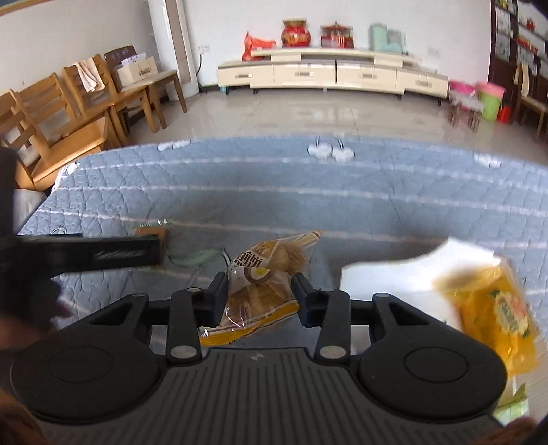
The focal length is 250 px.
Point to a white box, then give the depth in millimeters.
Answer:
[394, 274], 190 millimeters

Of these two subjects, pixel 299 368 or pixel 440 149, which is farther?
pixel 440 149

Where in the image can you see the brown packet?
[154,233]

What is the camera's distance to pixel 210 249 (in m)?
0.26

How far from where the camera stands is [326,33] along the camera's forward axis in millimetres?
1862

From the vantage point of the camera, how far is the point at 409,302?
17.8cm

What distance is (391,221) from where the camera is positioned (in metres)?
0.25

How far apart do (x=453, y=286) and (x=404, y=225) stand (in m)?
0.09

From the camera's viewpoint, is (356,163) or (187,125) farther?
(187,125)

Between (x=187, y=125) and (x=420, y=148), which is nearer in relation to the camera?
(x=420, y=148)

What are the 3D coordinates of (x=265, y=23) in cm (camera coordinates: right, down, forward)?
(5.7, -190.0, 199.6)

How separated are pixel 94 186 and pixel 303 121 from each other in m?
1.61

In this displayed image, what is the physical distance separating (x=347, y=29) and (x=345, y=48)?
205 millimetres

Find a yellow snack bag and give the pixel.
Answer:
(496, 312)

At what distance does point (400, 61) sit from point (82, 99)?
271.9 cm

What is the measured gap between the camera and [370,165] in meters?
0.33

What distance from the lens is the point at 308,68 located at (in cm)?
202.1

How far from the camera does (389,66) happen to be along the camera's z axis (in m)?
1.83

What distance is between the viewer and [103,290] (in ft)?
0.74

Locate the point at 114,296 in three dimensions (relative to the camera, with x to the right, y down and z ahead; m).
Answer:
(-0.148, 0.083, 0.220)
